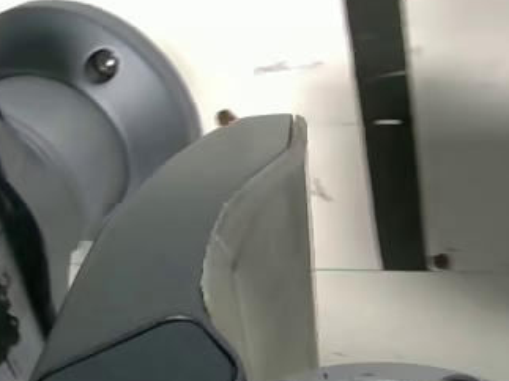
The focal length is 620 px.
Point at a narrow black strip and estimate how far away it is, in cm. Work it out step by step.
Position in the image: (377, 66)
Endpoints: (355, 79), (407, 73)
Apparent size = √((407 - 355)² + (79 - 73)²) = 52 px
Physical size ≈ 1.8 cm
Depth = focal length × physical size / apparent size = 620 × 1.8 / 52 = 21.5 cm
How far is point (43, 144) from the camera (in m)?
0.20
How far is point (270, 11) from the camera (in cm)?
21.5
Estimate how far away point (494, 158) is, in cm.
22.4
